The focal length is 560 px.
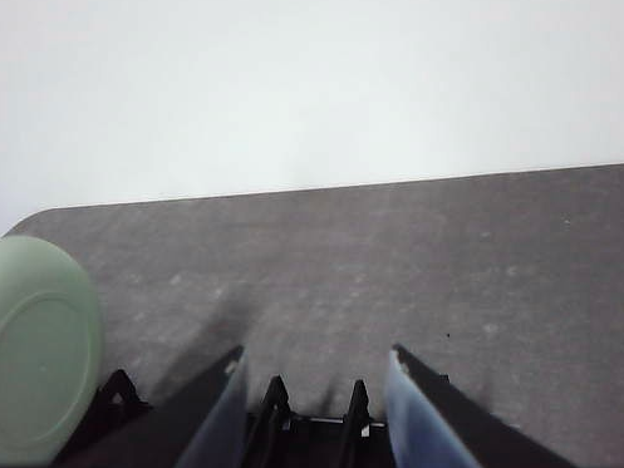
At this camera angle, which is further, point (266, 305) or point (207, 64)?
point (207, 64)

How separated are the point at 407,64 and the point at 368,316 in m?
0.316

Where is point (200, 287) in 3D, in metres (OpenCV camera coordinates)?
(-0.142, 0.069, 0.720)

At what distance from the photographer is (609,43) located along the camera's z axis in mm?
619

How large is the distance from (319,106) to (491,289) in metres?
0.342

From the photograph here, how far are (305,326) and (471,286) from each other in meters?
0.181

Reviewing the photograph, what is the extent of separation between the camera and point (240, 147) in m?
0.842

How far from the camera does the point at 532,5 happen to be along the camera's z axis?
2.032 feet

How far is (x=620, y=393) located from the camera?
45.0cm

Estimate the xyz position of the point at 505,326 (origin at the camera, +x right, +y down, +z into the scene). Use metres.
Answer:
(0.184, 0.089, 0.536)

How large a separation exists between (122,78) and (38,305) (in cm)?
50.0

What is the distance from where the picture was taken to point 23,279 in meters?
0.407

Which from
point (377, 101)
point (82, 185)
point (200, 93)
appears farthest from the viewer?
point (82, 185)

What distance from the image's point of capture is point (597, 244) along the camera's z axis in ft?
1.936

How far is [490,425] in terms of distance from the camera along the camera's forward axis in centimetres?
9.1

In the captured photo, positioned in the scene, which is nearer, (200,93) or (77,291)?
(77,291)

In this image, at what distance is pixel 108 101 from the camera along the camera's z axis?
855 mm

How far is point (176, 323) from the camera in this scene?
677 mm

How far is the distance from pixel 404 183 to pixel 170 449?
0.729m

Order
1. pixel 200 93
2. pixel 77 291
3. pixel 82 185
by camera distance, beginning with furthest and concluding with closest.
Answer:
pixel 82 185, pixel 200 93, pixel 77 291

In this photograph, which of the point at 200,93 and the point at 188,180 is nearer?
the point at 200,93

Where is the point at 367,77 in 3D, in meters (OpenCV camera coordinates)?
(0.070, -0.199, 0.722)

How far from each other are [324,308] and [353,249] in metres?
0.104
